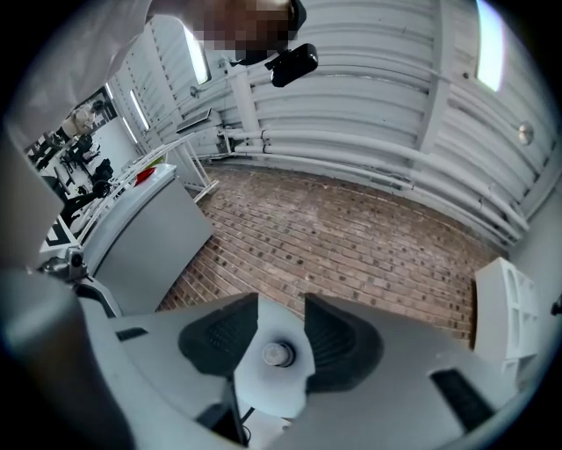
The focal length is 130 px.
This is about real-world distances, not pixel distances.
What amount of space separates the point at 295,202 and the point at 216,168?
1.214 m

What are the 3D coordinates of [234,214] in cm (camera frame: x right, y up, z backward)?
(-37.4, 10.4, -104.1)

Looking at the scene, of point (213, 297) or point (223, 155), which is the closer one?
point (213, 297)

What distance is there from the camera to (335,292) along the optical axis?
65.0 centimetres

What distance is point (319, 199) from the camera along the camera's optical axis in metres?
0.989

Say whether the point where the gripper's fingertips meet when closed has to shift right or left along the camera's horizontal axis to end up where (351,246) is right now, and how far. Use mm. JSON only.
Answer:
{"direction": "right", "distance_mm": 452}

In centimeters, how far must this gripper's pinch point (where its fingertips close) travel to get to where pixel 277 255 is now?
71.5

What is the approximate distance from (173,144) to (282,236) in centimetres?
125.3

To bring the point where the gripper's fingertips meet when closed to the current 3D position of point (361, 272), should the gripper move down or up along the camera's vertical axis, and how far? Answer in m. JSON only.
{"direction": "down", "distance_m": 0.207}

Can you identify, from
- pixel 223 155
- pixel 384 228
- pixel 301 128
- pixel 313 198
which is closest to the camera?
pixel 384 228

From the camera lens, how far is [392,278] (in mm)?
615

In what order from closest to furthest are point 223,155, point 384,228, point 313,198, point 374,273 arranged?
point 374,273 → point 384,228 → point 313,198 → point 223,155

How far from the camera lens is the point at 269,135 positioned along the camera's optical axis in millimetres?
1276

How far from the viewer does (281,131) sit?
1.215m

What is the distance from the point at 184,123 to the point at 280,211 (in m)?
2.794

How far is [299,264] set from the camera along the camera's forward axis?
29.91 inches

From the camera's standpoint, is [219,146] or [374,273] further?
[219,146]

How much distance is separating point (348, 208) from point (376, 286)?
1.812ft

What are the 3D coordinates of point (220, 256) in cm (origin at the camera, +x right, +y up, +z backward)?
(-40.9, -19.7, -86.2)

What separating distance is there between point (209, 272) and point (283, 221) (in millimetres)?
617

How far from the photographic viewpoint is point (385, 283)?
61.1cm

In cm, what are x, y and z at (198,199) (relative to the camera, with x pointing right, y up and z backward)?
(-84.3, 29.8, -123.7)

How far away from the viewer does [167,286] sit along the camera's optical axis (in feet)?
2.243

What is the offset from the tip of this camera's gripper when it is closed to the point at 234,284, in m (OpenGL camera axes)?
(-0.274, -0.293, -0.644)

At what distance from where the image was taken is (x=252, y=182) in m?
1.227

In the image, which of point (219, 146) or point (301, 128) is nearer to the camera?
point (301, 128)

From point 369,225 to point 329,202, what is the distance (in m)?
0.329
